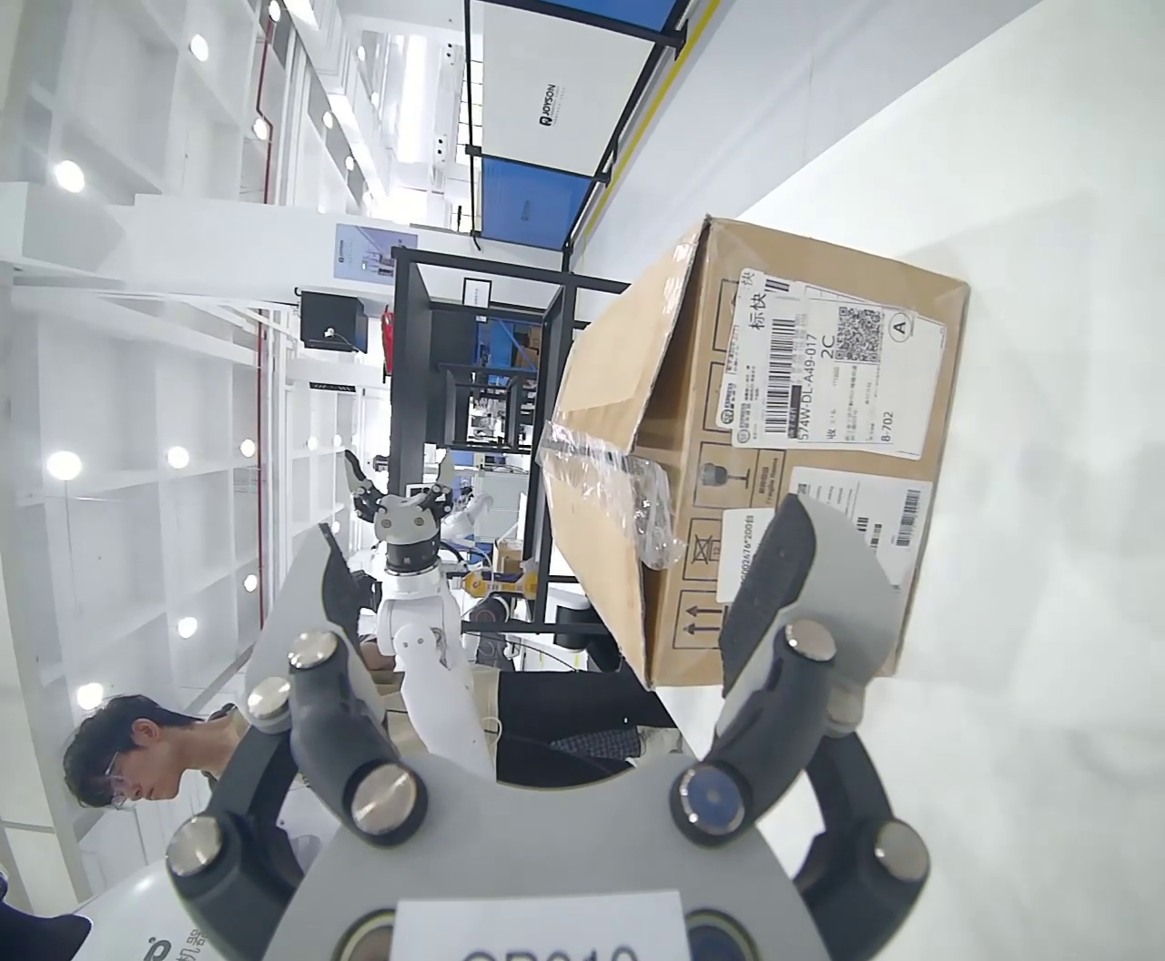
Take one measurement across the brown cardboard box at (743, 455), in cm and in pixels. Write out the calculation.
True size ≈ 23.2 cm
Endpoints: (700, 683), (786, 234)
Size in pixels = √((786 - 700)² + (683 - 234)²) = 457 px
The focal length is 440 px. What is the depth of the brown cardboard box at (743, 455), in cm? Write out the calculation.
Distance = focal length · true size / size in pixels = 440 · 23.2 / 457 = 22.3 cm
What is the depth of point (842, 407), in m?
0.23
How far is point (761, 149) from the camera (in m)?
1.52
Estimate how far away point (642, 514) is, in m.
0.22
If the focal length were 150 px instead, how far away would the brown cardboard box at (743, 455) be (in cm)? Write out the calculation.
Distance = focal length · true size / size in pixels = 150 · 23.2 / 457 = 7.6 cm
